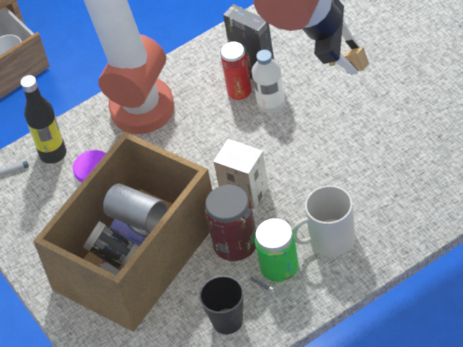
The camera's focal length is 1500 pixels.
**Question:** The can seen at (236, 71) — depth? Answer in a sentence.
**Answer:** Seen from the camera, the can seen at (236, 71) lies at a depth of 3.13 m.

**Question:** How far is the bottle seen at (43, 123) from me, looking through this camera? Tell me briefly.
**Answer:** The bottle seen at (43, 123) sits 3.06 m from the camera.

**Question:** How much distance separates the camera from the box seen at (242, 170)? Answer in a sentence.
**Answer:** Seen from the camera, the box seen at (242, 170) lies at a depth of 2.94 m.

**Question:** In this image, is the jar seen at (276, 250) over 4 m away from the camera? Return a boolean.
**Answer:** False

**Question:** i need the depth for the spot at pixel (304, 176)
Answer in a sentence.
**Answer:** The estimated depth of the spot at pixel (304, 176) from the camera is 3.06 m.

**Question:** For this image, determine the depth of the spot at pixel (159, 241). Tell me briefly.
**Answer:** The spot at pixel (159, 241) sits 2.83 m from the camera.

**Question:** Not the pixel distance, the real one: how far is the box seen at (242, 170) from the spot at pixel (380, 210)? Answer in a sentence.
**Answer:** The direct distance between the box seen at (242, 170) and the spot at pixel (380, 210) works out to 0.29 m.

